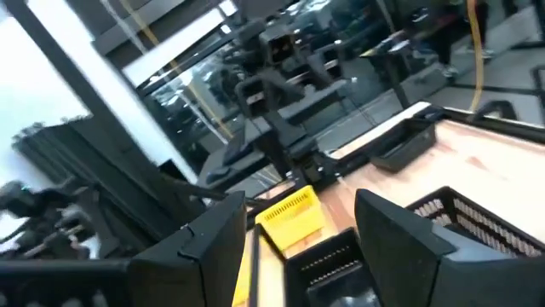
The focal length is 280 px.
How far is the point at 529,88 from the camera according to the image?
7.455ft

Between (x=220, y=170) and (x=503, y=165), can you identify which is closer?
(x=503, y=165)

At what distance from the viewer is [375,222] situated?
87 millimetres

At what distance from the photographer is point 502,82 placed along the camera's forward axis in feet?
8.525

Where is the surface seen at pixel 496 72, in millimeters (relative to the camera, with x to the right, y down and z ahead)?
(2284, -856, 2860)

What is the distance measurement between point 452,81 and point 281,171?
3.158m

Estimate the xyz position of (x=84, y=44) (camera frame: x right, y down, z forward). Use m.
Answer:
(-2.787, -1.582, 3.930)

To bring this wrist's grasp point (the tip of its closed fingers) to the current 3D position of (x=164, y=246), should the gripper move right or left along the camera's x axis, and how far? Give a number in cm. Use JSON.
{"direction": "left", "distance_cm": 3.6}

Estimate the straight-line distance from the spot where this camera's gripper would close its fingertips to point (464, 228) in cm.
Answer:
34.9

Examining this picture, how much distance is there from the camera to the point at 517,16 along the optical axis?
336.1 cm

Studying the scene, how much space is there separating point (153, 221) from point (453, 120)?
3176 millimetres

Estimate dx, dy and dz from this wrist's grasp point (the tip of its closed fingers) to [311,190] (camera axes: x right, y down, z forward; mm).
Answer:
(70, 68, 559)

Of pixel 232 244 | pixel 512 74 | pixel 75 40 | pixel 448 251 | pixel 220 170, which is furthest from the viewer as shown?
pixel 75 40

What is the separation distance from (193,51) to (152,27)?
672mm

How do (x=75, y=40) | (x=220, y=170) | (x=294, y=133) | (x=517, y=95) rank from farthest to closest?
(x=75, y=40) > (x=517, y=95) > (x=220, y=170) > (x=294, y=133)

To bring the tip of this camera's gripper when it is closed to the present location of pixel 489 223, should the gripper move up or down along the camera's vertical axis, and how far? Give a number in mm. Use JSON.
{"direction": "down", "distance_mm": 59}

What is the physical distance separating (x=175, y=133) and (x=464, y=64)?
3.986 metres

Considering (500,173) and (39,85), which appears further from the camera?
(39,85)

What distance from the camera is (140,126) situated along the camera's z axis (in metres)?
4.060

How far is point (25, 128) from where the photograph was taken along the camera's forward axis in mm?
2620

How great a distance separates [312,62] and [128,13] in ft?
14.887

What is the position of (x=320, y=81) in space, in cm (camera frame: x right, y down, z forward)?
(7.1, -12.3, 46.2)

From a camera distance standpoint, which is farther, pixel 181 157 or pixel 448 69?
pixel 181 157

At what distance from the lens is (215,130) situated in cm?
421.5

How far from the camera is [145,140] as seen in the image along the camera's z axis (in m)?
4.076

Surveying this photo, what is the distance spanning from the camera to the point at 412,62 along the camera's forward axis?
3523 mm

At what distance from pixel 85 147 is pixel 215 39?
7.447ft
